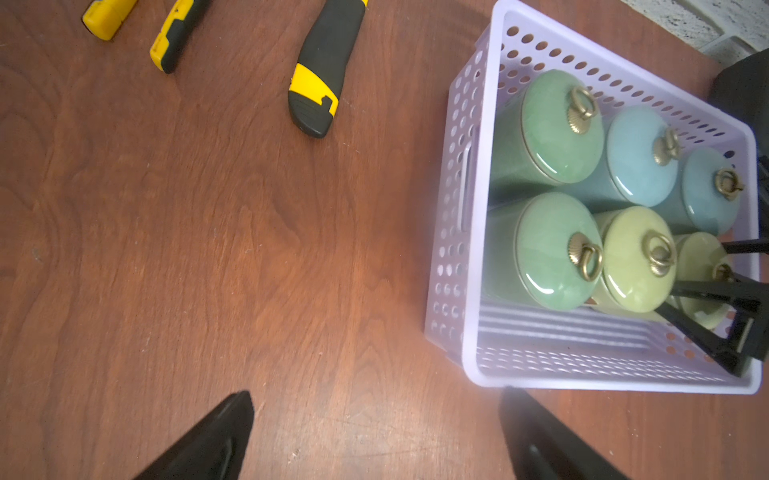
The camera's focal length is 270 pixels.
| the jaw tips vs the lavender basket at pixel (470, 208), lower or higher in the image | lower |
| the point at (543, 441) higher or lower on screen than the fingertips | lower |
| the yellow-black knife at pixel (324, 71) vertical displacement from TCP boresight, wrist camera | up 0.107 metres |
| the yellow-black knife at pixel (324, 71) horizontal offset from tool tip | left 0.044 metres |
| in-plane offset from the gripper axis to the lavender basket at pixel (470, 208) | right 0.061 metres, then up 0.027 metres |
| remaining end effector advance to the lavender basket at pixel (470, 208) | 0.108 metres |
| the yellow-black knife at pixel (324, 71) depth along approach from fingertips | 0.188 metres |
